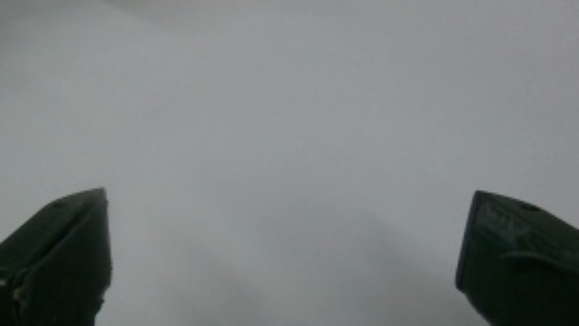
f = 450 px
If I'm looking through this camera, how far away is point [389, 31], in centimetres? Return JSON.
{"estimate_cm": 26.6}
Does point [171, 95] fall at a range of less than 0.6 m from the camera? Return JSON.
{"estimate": true}
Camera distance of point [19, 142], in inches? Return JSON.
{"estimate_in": 8.8}
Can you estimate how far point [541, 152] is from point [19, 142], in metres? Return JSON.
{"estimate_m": 0.250}
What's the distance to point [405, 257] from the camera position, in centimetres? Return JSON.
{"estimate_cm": 17.1}
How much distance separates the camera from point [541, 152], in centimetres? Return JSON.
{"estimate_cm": 20.1}
